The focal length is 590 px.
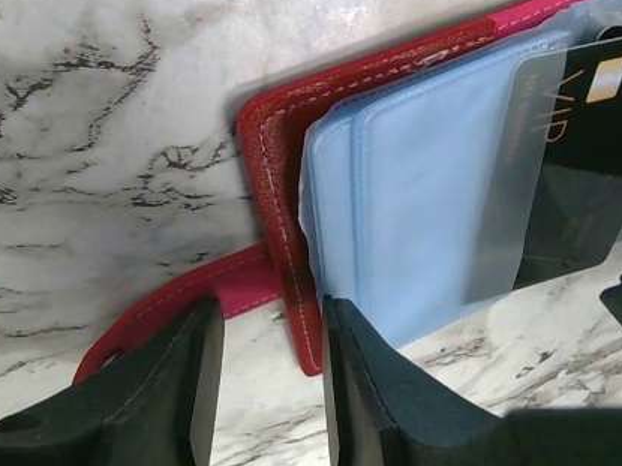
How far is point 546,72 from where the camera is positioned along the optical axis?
131 mm

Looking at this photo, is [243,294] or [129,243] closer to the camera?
[129,243]

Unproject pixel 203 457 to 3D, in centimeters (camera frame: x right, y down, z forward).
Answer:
(-2.3, 4.9, 12.7)

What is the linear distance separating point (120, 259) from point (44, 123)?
0.122ft

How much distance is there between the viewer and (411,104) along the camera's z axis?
0.120m

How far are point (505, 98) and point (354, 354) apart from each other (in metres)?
0.069

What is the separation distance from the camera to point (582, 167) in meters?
0.157

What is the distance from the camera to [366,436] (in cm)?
8.2

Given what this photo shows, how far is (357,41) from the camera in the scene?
0.118 metres

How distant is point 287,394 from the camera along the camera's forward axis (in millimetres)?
196

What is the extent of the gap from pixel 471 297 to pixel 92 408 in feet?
0.427

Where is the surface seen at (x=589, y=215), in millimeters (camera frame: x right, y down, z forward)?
(82, -5, 173)

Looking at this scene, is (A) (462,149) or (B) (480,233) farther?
(B) (480,233)

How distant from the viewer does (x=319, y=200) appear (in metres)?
0.124

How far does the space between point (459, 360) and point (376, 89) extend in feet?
0.477

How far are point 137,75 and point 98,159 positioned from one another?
18 mm

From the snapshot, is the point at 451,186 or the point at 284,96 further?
the point at 451,186

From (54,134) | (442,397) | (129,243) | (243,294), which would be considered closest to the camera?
(442,397)

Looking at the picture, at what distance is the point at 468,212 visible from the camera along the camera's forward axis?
152mm

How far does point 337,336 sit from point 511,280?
8.8 cm

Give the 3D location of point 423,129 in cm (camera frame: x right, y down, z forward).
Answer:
(2.4, -2.2, 12.5)

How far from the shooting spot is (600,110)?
0.144 metres

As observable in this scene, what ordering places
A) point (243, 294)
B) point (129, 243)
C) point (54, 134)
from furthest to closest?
point (243, 294) > point (129, 243) > point (54, 134)
